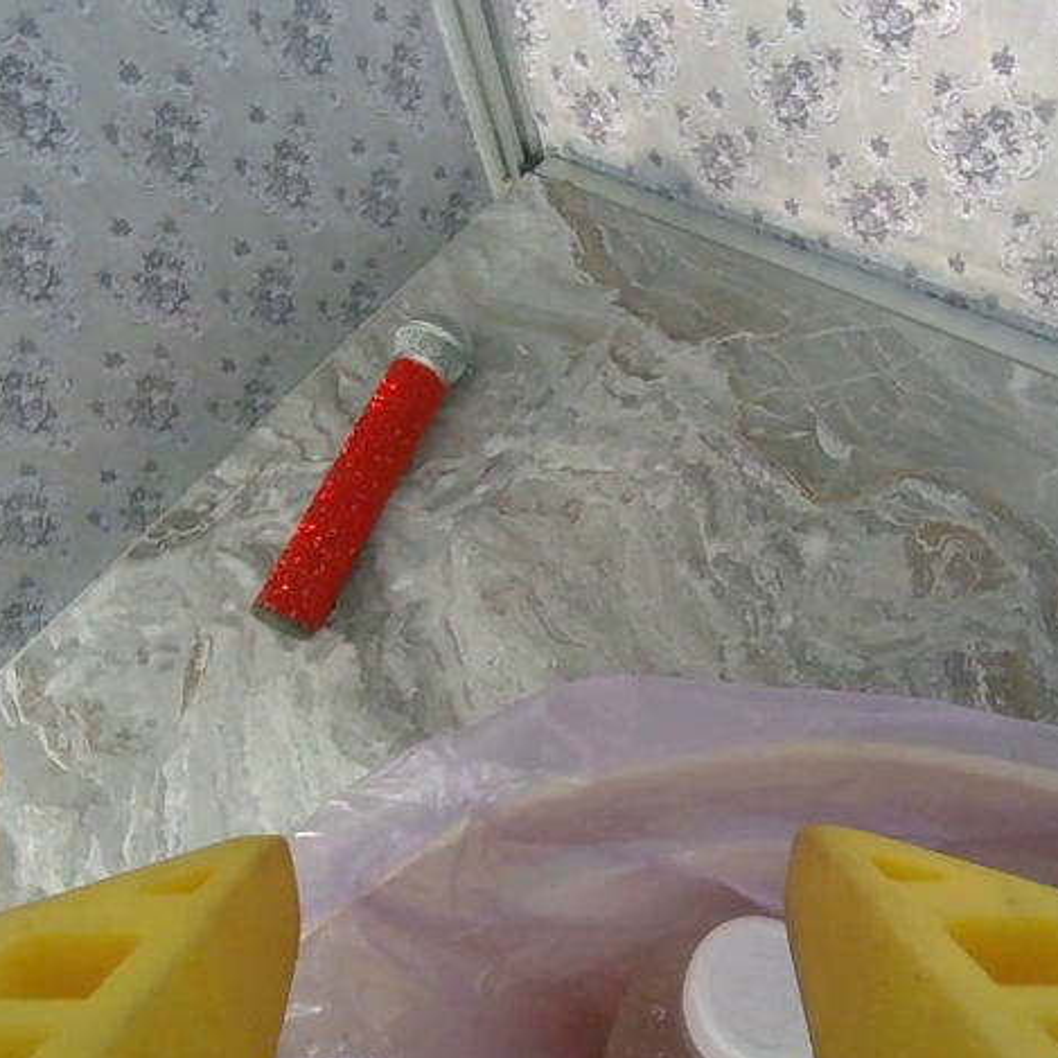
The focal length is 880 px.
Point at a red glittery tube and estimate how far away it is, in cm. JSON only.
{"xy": [357, 479], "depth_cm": 53.6}
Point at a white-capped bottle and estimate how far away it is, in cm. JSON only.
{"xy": [747, 998], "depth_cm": 17.7}
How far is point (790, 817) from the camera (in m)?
0.144
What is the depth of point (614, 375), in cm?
57.2
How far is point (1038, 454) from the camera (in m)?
0.475
